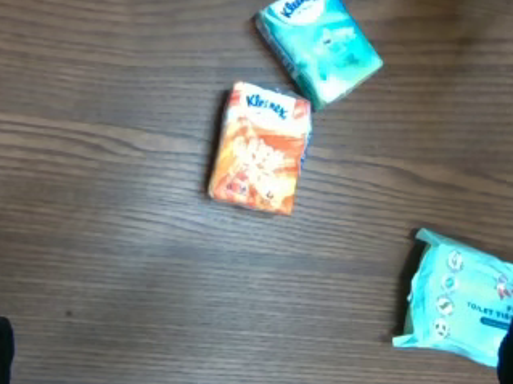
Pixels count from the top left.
The z-distance from the camera to the orange packet at (266, 129) is 319 mm.
A string stretched from the orange packet at (266, 129) to the teal packet at (471, 290) would measure 175 mm.
The orange packet at (266, 129) is approximately 52 mm in width.
